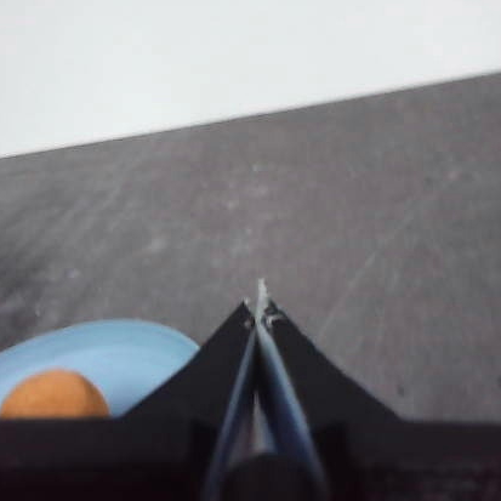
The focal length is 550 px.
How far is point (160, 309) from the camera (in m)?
0.411
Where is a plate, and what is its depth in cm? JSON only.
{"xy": [102, 360], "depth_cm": 35.7}
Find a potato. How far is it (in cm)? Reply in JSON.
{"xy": [53, 397], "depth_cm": 26.5}
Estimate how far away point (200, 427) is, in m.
0.064
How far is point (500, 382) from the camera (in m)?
0.291
